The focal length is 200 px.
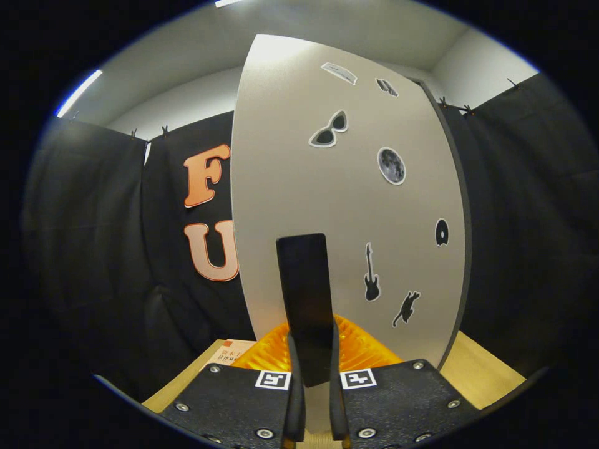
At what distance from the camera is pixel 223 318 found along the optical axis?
2.414 feet

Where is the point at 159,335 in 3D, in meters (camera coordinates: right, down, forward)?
(-0.675, 0.574, 0.643)

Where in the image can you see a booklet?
(229, 353)

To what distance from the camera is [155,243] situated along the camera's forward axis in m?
0.793

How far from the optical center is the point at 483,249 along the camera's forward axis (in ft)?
2.303

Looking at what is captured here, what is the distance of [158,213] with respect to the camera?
81.2cm

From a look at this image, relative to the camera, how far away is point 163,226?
80.4cm

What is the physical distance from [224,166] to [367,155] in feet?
2.380

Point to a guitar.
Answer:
[369, 278]

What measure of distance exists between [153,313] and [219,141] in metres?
0.944

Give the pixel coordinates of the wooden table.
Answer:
(483, 371)

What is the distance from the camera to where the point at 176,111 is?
95.8cm

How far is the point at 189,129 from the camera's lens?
2.784 ft

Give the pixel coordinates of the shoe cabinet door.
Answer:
[309,186]

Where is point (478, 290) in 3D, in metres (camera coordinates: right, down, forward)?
(0.921, 0.383, 0.695)

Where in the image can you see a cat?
(406, 308)

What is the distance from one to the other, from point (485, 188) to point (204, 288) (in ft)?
4.718

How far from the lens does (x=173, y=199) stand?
0.813 meters

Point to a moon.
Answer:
(391, 166)

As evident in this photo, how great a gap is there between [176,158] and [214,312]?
2.774ft
